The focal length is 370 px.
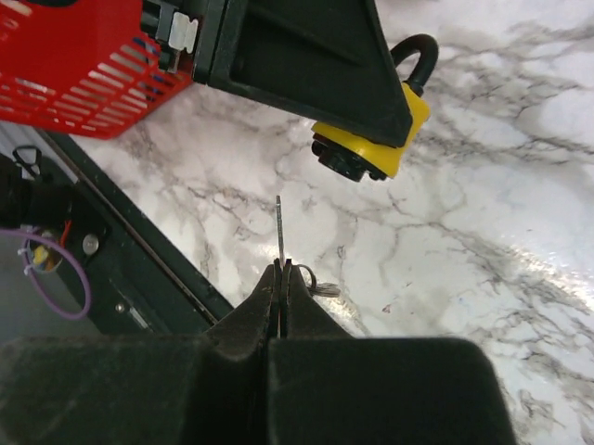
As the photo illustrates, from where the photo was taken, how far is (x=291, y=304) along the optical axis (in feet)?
0.33

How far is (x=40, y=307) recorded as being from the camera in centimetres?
53.1

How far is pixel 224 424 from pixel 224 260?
0.37 m

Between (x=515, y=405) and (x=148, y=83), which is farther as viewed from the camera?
(x=148, y=83)

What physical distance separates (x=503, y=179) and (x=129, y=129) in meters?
0.46

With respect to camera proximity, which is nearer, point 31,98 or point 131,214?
point 31,98

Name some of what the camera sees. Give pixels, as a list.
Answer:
- key [279, 227]

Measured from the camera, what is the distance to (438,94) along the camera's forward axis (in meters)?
0.34

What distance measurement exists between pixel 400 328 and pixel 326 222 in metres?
0.12

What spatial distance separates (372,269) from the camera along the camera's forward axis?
1.138 ft

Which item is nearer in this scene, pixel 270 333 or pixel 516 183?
pixel 270 333

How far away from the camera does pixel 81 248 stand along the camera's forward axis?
1.646ft

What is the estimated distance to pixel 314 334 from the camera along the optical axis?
0.08 m

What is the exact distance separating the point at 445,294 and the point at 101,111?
0.43 metres

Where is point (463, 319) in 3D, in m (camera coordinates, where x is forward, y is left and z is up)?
(0.311, -0.141, -0.082)

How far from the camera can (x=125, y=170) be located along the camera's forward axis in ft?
1.62

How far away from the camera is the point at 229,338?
0.08 metres

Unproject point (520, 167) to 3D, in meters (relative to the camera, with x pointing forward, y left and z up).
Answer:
(0.307, -0.187, 0.049)
